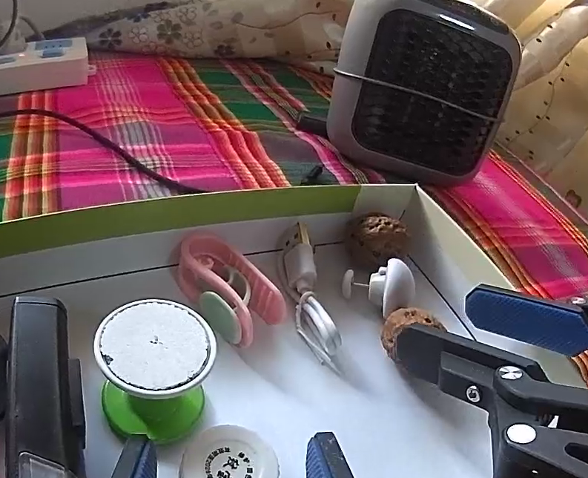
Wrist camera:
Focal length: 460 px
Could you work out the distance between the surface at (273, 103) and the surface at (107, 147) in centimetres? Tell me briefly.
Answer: Straight line: 16.3 centimetres.
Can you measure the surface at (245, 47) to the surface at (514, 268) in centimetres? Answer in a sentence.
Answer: My estimate is 32.7 centimetres.
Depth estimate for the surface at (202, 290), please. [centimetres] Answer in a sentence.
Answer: The depth is 16.6 centimetres.
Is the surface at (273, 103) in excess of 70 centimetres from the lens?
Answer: Nope.
